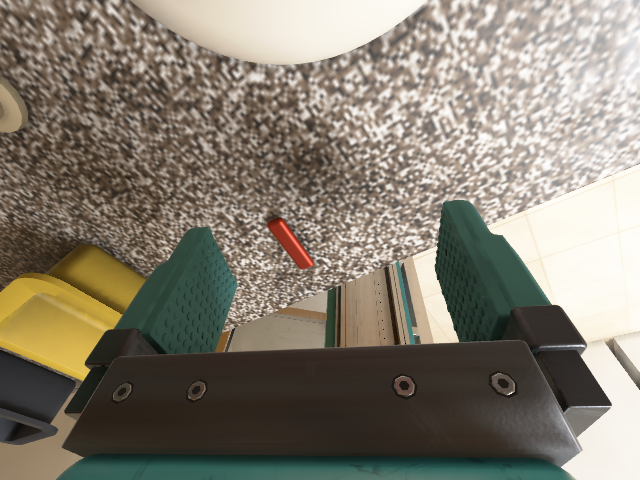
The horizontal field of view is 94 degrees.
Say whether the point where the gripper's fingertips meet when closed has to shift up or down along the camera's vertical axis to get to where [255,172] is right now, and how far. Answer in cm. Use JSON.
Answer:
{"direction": "up", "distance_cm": 4.2}

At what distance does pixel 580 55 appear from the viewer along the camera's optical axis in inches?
4.80

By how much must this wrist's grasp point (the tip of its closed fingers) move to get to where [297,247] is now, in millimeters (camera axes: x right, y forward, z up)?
(-17, 62, -1)

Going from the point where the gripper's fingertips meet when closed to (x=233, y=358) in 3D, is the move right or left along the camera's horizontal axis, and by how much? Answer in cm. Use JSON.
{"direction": "left", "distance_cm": 2.2}

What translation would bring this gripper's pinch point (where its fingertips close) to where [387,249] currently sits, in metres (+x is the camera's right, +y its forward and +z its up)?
(0.042, 0.066, -0.003)

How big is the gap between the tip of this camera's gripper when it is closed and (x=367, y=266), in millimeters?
85

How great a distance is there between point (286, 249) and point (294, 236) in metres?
0.011

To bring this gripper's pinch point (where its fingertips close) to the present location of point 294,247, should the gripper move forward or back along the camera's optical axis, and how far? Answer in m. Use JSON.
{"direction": "forward", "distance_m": 0.062}

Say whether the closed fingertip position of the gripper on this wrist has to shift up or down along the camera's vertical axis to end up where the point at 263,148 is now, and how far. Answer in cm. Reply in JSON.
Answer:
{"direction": "up", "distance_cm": 5.2}

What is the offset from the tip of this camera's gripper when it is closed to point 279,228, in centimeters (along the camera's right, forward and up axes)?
(-2.8, 5.2, 1.1)

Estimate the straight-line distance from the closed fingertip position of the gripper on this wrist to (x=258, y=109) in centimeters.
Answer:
7.6

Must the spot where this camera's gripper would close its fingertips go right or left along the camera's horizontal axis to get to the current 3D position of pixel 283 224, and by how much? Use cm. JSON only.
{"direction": "left", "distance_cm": 2.5}

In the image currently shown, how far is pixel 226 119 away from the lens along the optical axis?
0.148 meters

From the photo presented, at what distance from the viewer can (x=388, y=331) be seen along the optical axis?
73.6 cm

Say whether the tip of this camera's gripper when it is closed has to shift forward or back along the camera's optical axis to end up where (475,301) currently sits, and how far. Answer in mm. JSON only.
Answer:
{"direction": "back", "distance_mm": 44}

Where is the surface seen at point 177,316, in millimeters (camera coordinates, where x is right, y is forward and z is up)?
(-48, 99, -26)

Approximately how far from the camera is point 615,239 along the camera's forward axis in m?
1.306

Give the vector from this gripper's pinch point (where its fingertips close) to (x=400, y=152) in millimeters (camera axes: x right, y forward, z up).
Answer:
(39, 22, 49)

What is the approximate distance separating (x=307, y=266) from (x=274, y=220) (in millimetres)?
42
